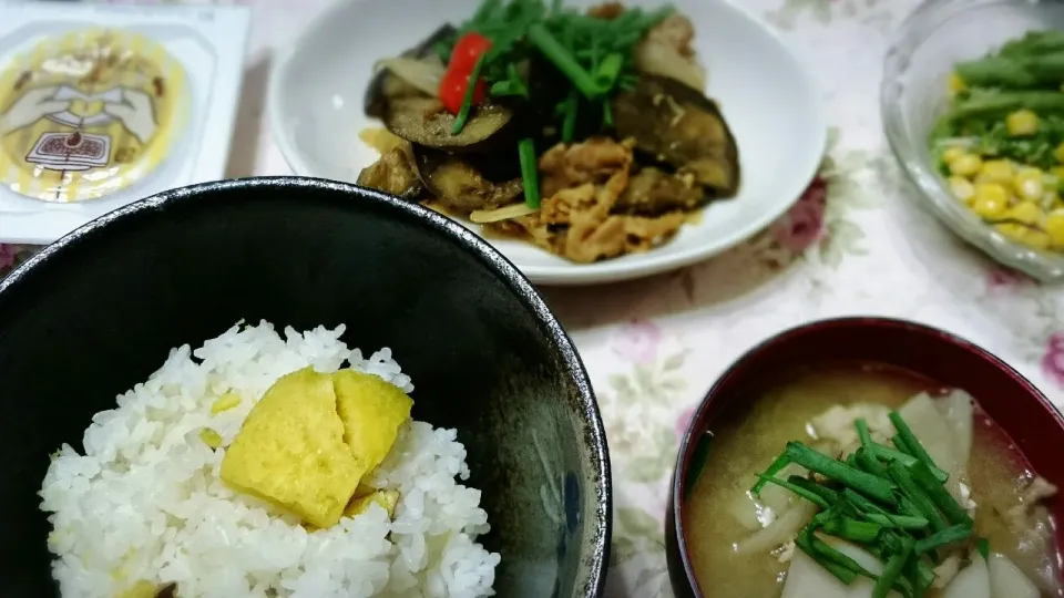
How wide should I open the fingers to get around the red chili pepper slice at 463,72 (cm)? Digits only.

1.5

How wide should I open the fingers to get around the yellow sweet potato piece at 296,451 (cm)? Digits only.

2.8

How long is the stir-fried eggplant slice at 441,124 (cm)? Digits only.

4.0

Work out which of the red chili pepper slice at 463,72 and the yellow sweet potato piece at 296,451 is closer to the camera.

yellow sweet potato piece

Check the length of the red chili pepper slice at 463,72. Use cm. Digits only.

2.8

